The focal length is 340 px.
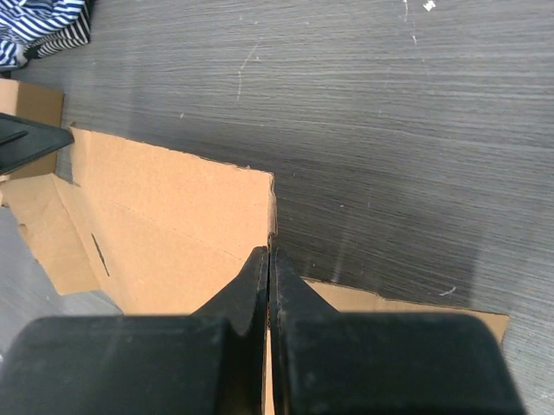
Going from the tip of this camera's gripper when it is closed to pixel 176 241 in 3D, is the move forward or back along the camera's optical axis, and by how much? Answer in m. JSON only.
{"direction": "forward", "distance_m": 0.101}

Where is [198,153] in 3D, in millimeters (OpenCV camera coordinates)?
(-80, -63, 371)

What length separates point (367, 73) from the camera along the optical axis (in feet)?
0.90

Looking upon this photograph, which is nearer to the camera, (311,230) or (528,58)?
(528,58)

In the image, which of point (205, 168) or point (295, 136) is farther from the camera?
point (295, 136)

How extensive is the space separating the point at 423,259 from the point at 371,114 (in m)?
0.12

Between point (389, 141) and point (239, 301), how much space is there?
0.22 metres

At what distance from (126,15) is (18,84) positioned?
0.18m

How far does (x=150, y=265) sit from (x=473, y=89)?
11.12 inches

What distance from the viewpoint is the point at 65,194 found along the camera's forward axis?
372mm

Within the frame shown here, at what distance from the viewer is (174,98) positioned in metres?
0.39

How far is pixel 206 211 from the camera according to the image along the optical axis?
0.22m

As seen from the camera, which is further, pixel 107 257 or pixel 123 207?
pixel 107 257

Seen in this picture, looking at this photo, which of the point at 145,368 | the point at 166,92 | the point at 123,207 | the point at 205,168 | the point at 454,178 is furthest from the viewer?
the point at 166,92

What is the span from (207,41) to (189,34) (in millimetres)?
31

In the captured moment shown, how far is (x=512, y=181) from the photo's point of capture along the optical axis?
0.22m

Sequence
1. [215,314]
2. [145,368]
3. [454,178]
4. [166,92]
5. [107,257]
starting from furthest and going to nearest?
[166,92] > [107,257] > [454,178] > [215,314] > [145,368]

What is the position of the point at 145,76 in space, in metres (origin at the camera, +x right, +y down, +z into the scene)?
(-0.156, -0.167, 0.417)

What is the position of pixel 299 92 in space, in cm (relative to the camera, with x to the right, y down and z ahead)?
(2.4, -10.7, 30.6)

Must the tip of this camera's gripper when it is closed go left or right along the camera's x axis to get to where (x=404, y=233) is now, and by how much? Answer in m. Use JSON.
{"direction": "right", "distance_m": 0.103}

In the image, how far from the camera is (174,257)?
0.849ft

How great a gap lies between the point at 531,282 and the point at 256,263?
7.92 inches

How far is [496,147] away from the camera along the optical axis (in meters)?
0.23

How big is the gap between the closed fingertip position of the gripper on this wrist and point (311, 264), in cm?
15.9

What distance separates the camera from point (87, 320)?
35mm

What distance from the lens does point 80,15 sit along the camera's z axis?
464mm

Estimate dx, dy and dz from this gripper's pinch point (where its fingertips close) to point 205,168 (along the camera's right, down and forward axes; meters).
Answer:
(-0.040, -0.045, 0.063)
